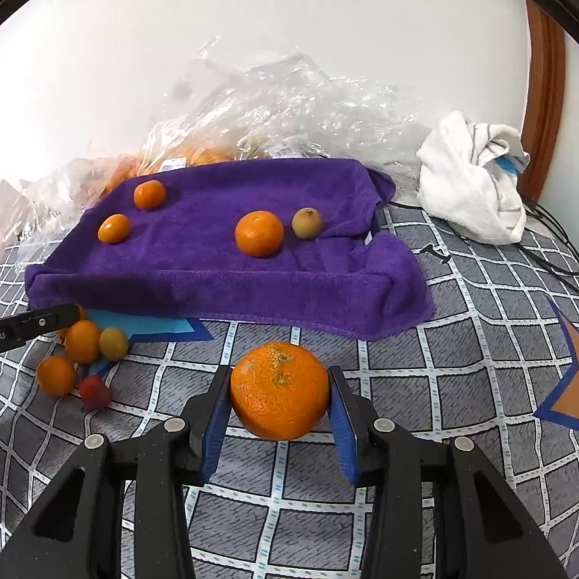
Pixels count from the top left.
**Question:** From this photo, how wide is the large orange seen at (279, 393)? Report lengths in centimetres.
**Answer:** 3.8

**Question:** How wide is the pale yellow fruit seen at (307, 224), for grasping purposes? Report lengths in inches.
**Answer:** 1.0

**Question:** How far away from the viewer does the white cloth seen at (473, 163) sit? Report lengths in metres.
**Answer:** 0.198

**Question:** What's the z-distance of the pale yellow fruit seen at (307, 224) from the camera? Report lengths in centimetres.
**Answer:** 21.9

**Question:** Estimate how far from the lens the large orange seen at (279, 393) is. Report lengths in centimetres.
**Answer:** 9.4

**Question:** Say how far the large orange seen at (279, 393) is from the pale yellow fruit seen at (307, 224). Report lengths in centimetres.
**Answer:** 15.9

